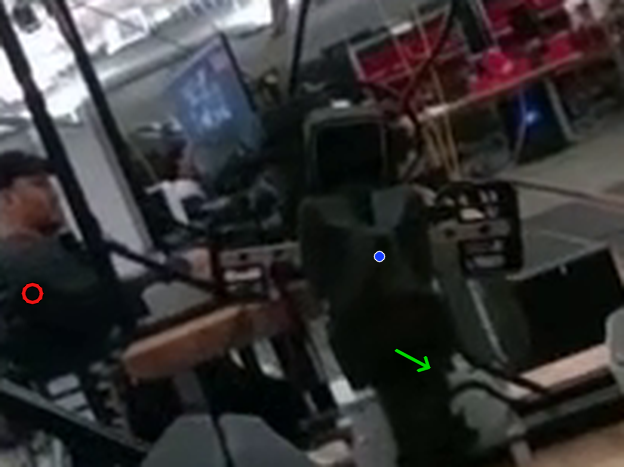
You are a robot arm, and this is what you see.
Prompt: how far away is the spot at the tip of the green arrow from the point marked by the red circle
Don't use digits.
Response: one hundred fifty-four centimetres

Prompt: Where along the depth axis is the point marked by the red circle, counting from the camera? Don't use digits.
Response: two hundred thirteen centimetres

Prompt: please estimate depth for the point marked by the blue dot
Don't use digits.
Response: fifty-eight centimetres

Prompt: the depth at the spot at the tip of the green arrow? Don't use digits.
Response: seventy-six centimetres

